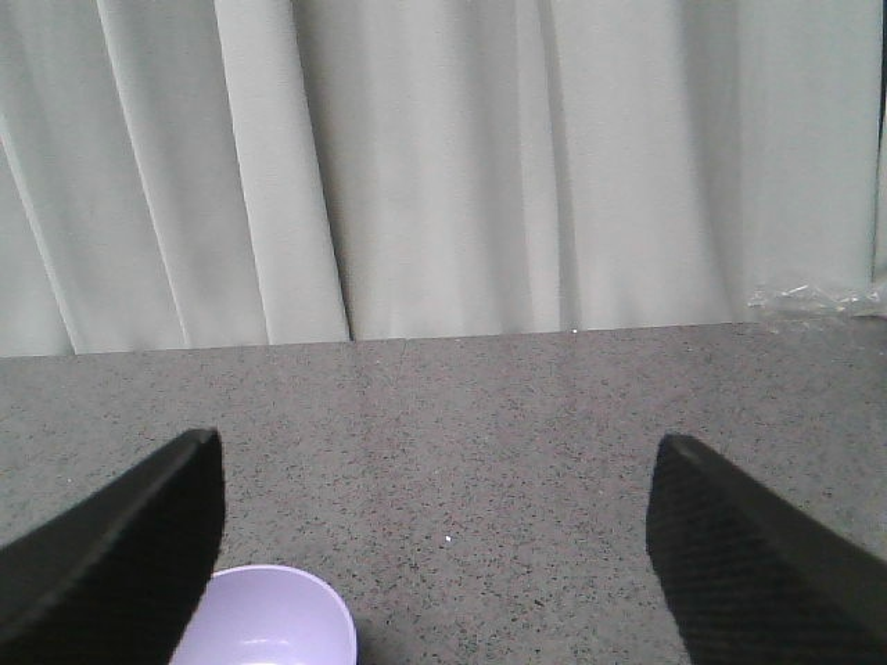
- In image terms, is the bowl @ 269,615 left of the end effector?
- Yes.
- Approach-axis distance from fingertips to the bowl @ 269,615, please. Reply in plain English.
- Only counting the approach direction, the bowl @ 269,615 is forward of the fingertip plane by 21.0 cm.
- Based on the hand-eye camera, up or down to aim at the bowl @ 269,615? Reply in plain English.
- To point right at the bowl @ 269,615, the image-frame shift for the gripper is down.
